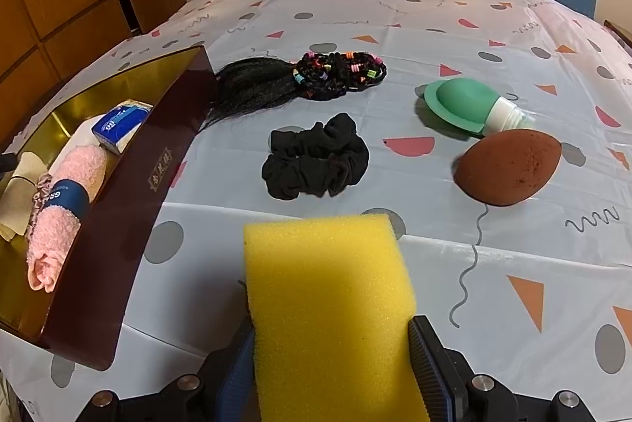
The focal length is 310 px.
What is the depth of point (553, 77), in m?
0.267
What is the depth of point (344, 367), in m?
0.109
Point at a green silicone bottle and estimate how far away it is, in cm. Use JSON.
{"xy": [462, 102], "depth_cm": 20.1}
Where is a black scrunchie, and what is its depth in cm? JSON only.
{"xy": [316, 161], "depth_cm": 17.7}
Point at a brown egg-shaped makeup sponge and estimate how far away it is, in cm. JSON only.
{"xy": [509, 167], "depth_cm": 15.8}
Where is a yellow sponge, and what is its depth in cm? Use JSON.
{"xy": [331, 282], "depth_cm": 12.4}
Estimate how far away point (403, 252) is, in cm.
16.7
